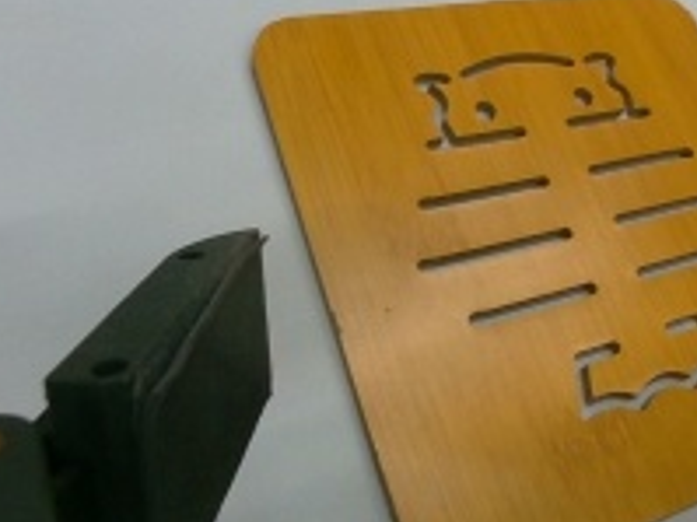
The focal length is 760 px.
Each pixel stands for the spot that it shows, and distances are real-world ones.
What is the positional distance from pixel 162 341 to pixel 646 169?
158 millimetres

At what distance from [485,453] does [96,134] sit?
0.358 ft

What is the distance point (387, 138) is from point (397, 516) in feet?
0.286

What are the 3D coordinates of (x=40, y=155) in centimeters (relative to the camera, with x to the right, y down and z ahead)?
(-6.4, -2.3, 17.1)

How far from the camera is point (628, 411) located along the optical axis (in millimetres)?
167

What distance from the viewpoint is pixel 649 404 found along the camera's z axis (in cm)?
16.9

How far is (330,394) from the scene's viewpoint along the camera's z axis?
0.161 m

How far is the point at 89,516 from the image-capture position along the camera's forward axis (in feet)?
0.242

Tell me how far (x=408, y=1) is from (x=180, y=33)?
0.063 metres

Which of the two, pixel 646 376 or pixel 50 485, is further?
pixel 646 376

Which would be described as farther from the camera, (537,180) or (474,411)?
(537,180)

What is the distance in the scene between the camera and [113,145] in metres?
0.175

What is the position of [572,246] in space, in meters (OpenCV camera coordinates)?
(0.056, -0.003, 0.182)

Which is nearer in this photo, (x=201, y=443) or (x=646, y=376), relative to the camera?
(x=201, y=443)

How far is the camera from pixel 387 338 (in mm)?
164

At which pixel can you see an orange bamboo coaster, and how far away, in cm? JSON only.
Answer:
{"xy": [544, 289], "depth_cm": 17.6}

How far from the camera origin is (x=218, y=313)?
3.40 inches

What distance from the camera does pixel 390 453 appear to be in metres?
0.154
